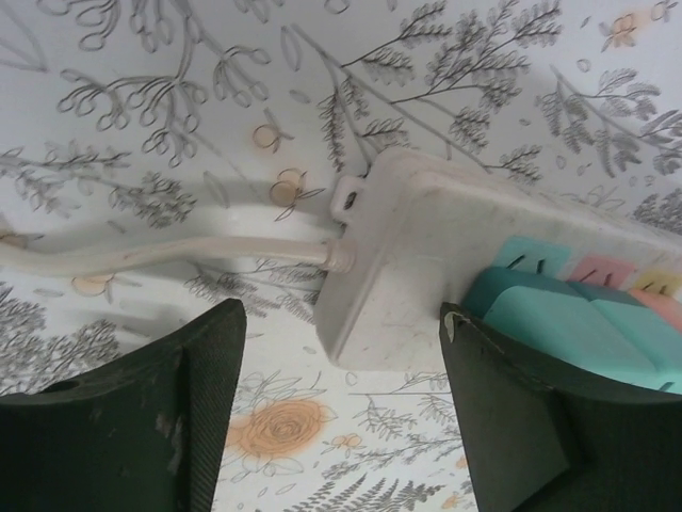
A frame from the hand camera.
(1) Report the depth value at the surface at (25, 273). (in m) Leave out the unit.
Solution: 0.127
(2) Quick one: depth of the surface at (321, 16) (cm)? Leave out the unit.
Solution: 11.5
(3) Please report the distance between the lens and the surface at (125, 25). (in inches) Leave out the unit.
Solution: 4.0
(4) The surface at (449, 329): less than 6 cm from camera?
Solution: no
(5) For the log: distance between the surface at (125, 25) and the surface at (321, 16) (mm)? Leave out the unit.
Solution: 51
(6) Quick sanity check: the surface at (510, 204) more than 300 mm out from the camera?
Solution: no
